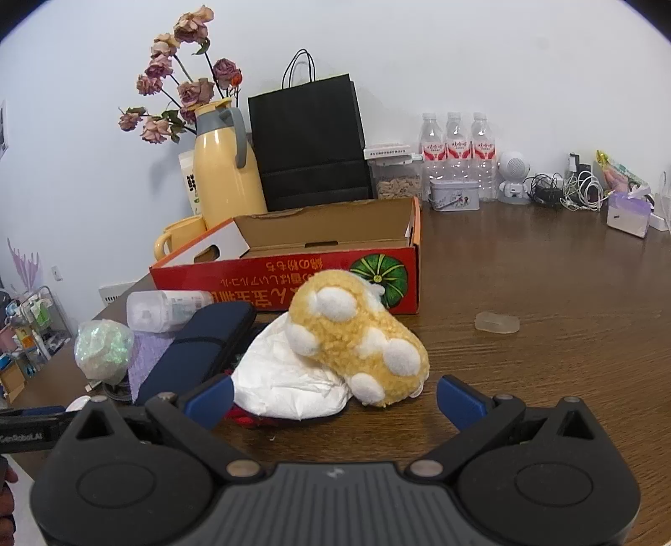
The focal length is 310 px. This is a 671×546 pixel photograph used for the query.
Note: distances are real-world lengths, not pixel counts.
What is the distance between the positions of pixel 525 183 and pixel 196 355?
79.3 centimetres

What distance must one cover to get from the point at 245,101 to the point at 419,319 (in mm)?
762

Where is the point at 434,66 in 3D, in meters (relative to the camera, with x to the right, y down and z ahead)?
(0.240, -0.582, 0.578)

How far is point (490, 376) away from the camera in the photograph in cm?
21.3

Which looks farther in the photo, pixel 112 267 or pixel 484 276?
pixel 112 267

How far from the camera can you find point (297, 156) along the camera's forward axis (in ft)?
2.15

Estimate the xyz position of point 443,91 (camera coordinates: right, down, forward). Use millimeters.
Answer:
(262, -522, 608)

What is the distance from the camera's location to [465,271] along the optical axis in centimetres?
37.0

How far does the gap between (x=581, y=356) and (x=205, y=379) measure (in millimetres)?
307

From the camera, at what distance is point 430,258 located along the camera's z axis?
41.8 centimetres

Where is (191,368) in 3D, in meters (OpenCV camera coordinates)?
(-0.113, 0.050, 0.219)

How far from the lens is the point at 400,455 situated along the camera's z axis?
0.560 ft

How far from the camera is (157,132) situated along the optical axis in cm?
54.7

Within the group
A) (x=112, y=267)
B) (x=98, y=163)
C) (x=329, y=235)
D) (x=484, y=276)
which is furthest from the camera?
(x=112, y=267)

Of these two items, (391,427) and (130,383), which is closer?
(391,427)

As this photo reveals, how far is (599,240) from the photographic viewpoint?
0.40 metres

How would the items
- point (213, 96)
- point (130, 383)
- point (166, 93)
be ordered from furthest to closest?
point (166, 93)
point (213, 96)
point (130, 383)

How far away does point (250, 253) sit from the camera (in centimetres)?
55.6

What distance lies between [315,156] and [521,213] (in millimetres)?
474

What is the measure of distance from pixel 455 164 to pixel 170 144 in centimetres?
82.4

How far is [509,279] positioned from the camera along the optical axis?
0.34m

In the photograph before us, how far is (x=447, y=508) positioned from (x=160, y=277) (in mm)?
407
